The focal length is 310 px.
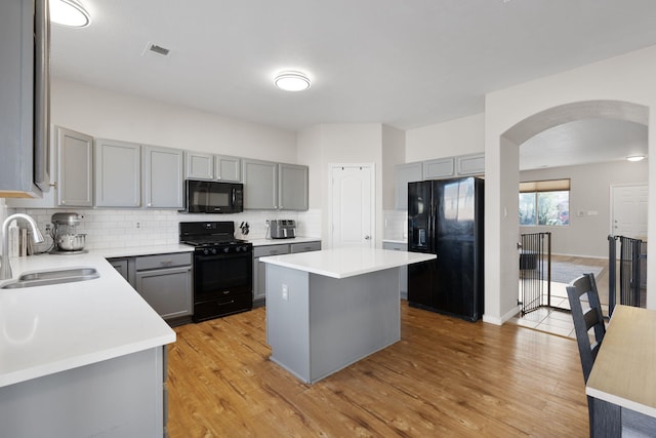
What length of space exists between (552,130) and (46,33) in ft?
20.5

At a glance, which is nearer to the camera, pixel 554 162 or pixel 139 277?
pixel 139 277

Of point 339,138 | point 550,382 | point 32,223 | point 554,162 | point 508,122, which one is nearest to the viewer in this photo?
point 32,223

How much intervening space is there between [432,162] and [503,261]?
5.49 ft

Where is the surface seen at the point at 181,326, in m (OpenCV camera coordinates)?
(-1.66, 1.23, 3.55)

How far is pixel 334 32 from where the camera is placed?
247 centimetres

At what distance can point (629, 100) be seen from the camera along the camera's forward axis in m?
2.74

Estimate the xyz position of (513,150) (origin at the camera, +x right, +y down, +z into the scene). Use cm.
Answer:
(229, -85, 386)

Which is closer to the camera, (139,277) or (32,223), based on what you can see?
(32,223)

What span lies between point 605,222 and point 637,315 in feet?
30.1

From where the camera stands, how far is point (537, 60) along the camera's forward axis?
9.38ft

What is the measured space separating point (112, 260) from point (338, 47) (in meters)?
2.94

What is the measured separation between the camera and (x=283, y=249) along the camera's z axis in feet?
14.7

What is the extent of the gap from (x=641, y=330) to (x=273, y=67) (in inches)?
126

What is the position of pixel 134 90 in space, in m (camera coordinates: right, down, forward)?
(-2.22, -1.47, 3.58)

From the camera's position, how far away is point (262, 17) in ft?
7.50

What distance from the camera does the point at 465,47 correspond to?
2.68 meters

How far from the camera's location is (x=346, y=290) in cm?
264

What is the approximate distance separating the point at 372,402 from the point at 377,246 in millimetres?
2873

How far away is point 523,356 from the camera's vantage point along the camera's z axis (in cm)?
278

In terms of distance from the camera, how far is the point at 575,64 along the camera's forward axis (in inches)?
116

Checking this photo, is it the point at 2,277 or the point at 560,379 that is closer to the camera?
the point at 2,277

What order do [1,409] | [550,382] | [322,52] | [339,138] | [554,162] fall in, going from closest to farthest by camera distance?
[1,409] < [550,382] < [322,52] < [339,138] < [554,162]
